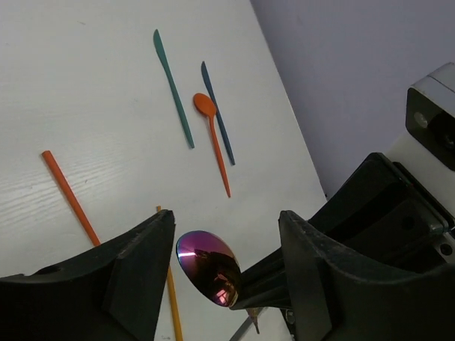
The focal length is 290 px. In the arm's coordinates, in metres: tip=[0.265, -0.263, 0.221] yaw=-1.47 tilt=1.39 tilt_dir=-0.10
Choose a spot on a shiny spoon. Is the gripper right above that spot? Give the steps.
Shiny spoon: at (208, 262)
Spot straight below the gripper: (74, 260)
Error right in the picture: about -0.013 m, after correcting for the viewing angle (in raw pixels, the point is right of the landing spot)
Error up in the picture: about -0.025 m
Picture right, in the arm's axes = (cos(yaw), sin(yaw)) = (cos(-1.47), sin(-1.47)) = (0.101, -0.995)
Picture up, in the arm's axes = (-sin(yaw), cos(yaw)) = (0.995, 0.101)
Move = error right * picture right + error up * picture up = -0.013 * (0.101, -0.995) + (-0.025) * (0.995, 0.101) = (-0.026, 0.010) m
New position = tip + move = (0.265, -0.263) + (-0.026, 0.010) = (0.239, -0.253) m
Length of the move = sqrt((-0.026)^2 + 0.010^2) = 0.028 m
Lined up (within 0.02 m)? 0.028 >= 0.02, so no
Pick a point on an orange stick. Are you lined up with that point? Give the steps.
Orange stick: at (46, 155)
Spot straight below the gripper: (74, 260)
Error right in the picture: about -0.048 m
Error up in the picture: about 0.094 m
Picture right, in the arm's axes = (cos(yaw), sin(yaw)) = (cos(-1.47), sin(-1.47)) = (0.101, -0.995)
Picture up, in the arm's axes = (-sin(yaw), cos(yaw)) = (0.995, 0.101)
Move = error right * picture right + error up * picture up = -0.048 * (0.101, -0.995) + 0.094 * (0.995, 0.101) = (0.089, 0.057) m
New position = tip + move = (0.265, -0.263) + (0.089, 0.057) = (0.354, -0.206) m
Length of the move = sqrt(0.089^2 + 0.057^2) = 0.106 m
Lined up (within 0.02 m)? 0.106 >= 0.02, so no
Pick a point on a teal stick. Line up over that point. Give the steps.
Teal stick: at (158, 42)
Spot straight below the gripper: (74, 260)
Error right in the picture: about 0.048 m
Error up in the picture: about 0.321 m
Picture right, in the arm's axes = (cos(yaw), sin(yaw)) = (cos(-1.47), sin(-1.47)) = (0.101, -0.995)
Picture up, in the arm's axes = (-sin(yaw), cos(yaw)) = (0.995, 0.101)
Move = error right * picture right + error up * picture up = 0.048 * (0.101, -0.995) + 0.321 * (0.995, 0.101) = (0.324, -0.015) m
New position = tip + move = (0.265, -0.263) + (0.324, -0.015) = (0.589, -0.278) m
Length of the move = sqrt(0.324^2 + (-0.015)^2) = 0.324 m
Already lined up (within 0.02 m)? 0.324 >= 0.02, so no
